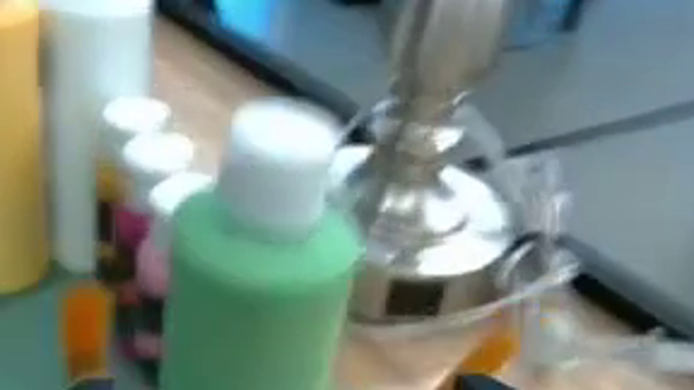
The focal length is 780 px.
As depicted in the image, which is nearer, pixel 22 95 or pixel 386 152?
pixel 22 95

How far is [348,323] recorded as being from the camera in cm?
38.8

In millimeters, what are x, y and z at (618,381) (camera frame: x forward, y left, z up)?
(391, -129, -91)

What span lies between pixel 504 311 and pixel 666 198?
238.3 cm

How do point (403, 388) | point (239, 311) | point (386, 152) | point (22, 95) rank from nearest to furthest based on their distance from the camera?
1. point (239, 311)
2. point (22, 95)
3. point (403, 388)
4. point (386, 152)

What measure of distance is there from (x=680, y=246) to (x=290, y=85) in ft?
6.663

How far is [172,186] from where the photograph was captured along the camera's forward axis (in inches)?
10.98

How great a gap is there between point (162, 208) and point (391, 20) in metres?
0.161

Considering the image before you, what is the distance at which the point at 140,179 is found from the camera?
295 mm

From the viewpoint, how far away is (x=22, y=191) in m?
0.334

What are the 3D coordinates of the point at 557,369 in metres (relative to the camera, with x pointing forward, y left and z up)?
(0.378, -0.097, -0.083)

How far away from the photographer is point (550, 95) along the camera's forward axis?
126.72 inches

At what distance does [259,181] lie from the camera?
18.3 centimetres

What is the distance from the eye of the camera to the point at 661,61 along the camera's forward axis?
3.738 m

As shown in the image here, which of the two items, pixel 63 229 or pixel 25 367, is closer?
pixel 25 367

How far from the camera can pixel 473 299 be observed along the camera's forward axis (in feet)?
1.311

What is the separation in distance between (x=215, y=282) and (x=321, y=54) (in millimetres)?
3057

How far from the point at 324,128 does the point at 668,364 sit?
0.262m

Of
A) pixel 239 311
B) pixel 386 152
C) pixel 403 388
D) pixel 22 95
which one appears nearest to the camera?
pixel 239 311

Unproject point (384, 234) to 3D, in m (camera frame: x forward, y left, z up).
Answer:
(0.396, -0.017, -0.020)

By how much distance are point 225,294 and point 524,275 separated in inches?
9.97

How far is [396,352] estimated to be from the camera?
380mm
